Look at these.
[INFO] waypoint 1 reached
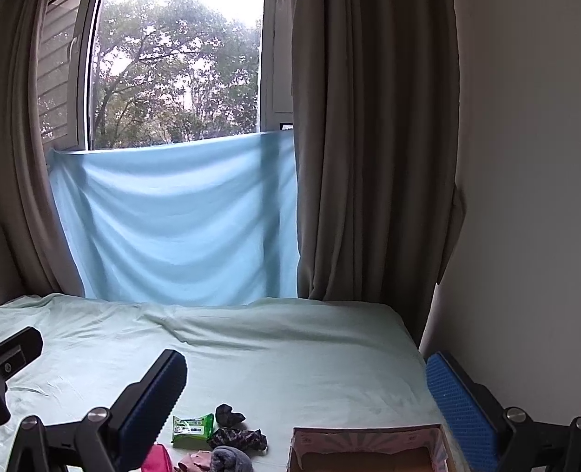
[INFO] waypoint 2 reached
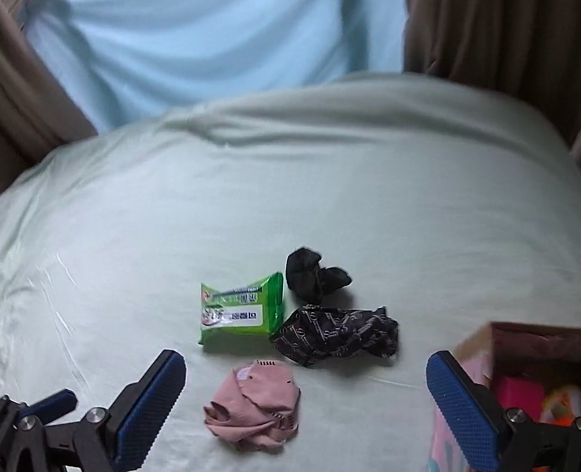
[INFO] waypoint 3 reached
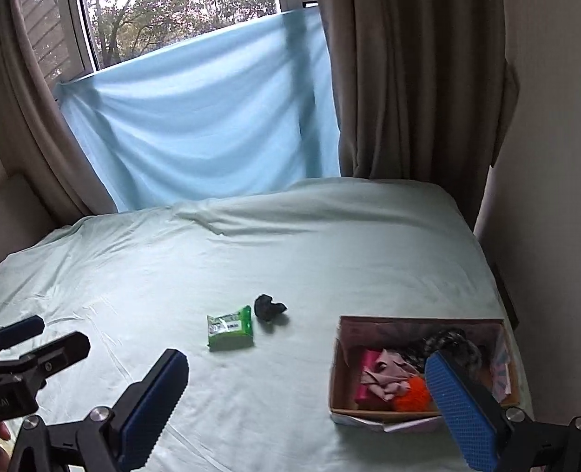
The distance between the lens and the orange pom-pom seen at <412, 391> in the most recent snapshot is 36.5 cm.
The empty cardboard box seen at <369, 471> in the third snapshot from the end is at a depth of 41.4 cm.
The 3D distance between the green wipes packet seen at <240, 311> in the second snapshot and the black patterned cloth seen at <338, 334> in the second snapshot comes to 10.9 cm.
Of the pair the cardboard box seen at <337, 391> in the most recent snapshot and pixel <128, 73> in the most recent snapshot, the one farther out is pixel <128, 73> in the most recent snapshot.
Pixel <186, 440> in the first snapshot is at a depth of 49.7 cm.
